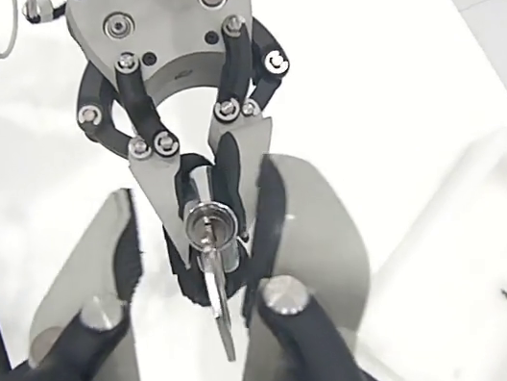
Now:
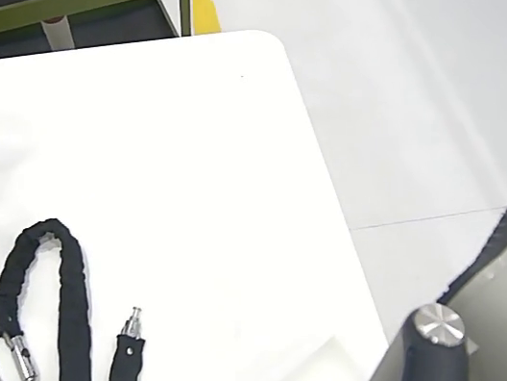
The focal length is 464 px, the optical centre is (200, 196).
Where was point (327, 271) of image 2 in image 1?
[458, 86]
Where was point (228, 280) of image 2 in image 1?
[356, 120]
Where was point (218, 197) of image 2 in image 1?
[315, 30]
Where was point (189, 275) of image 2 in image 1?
[313, 125]
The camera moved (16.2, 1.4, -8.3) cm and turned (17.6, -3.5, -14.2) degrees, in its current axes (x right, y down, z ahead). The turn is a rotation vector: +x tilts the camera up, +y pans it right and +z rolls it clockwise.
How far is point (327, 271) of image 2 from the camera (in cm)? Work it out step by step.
Same point in image 1: (458, 86)
Lens distortion: too large to triangulate
Depth by eye ≈ 56.0 cm
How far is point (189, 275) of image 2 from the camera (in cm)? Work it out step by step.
Same point in image 1: (313, 125)
Lens distortion: small
Corrected for the turn = (313, 125) rotated by (-17.6, 3.5, 14.2) degrees = (341, 302)
Disparity in x = 341 - 189 = 152 px
Pixels from centre = 341 - 200 = 141 px
Depth = (focal length * move right - pixels from centre * move ahead) / disparity = (464 * 16.2 - 141 * (-8.3)) / 152 = (7516.8 - (-1170.3)) / 152 = 8687.1 / 152 = 57.2 cm
